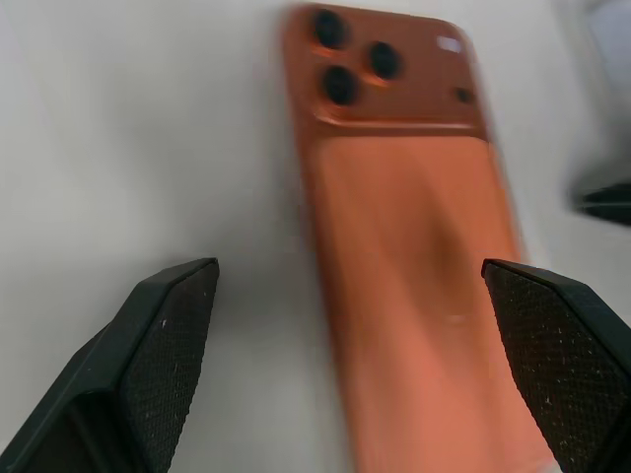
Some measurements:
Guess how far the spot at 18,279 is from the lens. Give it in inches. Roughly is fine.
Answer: 3 in.
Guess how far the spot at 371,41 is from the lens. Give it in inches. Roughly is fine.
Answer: 4 in.
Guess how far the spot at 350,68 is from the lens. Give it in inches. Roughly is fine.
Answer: 4 in.
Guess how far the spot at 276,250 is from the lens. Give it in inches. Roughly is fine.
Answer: 4 in.
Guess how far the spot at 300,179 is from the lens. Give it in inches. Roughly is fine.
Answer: 4 in.
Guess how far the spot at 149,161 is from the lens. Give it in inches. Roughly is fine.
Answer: 4 in.
